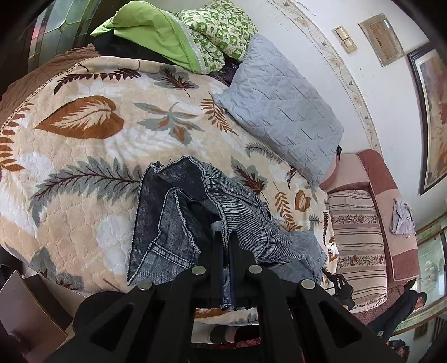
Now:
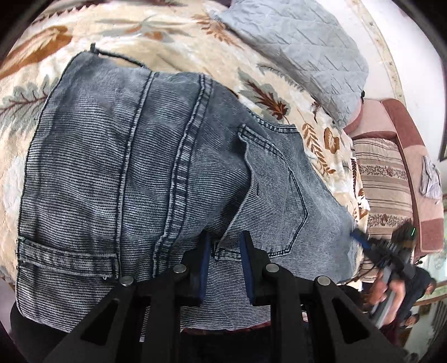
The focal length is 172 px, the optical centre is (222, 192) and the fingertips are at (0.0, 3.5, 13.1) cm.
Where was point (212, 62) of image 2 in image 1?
[215, 156]
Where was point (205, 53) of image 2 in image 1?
[211, 147]
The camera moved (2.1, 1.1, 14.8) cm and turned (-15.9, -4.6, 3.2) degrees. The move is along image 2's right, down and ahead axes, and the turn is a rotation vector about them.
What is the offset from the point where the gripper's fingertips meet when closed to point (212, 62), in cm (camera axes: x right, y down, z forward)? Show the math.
In image 1: (215, 156)
Lens distortion: too large to triangulate
Estimated depth ≈ 20.7 cm
Right of the camera ≈ -1.6 cm
Down from the camera ≈ -19.8 cm
Offset = (right, down, depth) - fingertips = (-1.6, -19.8, 20.7) - (0.0, 3.5, 13.1) = (-1.6, -23.3, 7.6) cm
Would closing now pinch that exact spot? no
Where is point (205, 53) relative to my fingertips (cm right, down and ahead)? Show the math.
In image 1: (211, 147)
Lens distortion: too large to triangulate
Estimated depth ≈ 20.3 cm
Right of the camera ≈ -2.7 cm
Down from the camera ≈ -21.7 cm
Offset = (right, down, depth) - fingertips = (-2.7, -21.7, 20.3) - (0.0, 3.5, 13.1) = (-2.7, -25.2, 7.2) cm
Would closing now pinch that exact spot? no
